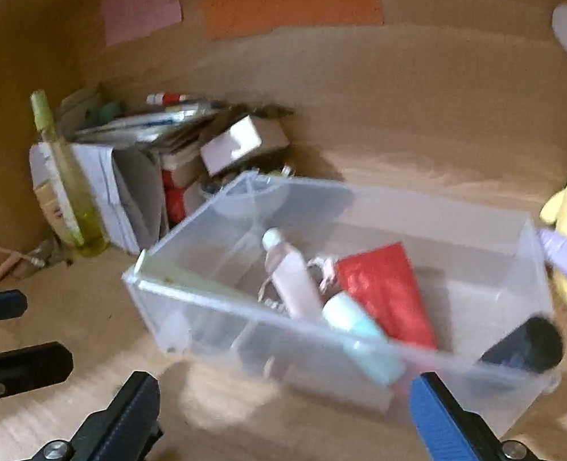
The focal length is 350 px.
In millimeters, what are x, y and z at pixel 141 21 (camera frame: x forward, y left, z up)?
(398, 191, 298)

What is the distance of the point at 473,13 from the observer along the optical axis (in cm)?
25.1

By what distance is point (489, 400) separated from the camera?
136 mm

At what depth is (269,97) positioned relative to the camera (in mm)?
395

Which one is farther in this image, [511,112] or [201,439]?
[511,112]

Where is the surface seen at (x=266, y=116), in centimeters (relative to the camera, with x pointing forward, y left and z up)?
(37.7, 1.9, 12.7)

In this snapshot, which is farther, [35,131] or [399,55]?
[35,131]

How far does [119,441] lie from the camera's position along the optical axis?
70 millimetres

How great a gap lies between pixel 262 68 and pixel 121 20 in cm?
24.2

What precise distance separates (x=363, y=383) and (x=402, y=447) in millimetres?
51

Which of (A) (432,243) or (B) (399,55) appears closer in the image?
(A) (432,243)

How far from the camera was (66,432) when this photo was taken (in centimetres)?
19.2

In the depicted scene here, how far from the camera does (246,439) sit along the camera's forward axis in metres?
0.187

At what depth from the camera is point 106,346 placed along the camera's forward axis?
26.6cm

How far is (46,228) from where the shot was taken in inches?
18.43

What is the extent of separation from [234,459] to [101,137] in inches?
14.17

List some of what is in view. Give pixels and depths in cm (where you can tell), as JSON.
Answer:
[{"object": "red pouch", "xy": [378, 287], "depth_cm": 25.0}, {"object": "mint bottle", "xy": [357, 331]}, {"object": "clear plastic bin", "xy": [204, 317]}, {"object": "pink tube", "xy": [288, 276], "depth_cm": 29.0}]

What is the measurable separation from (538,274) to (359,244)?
16.8 cm
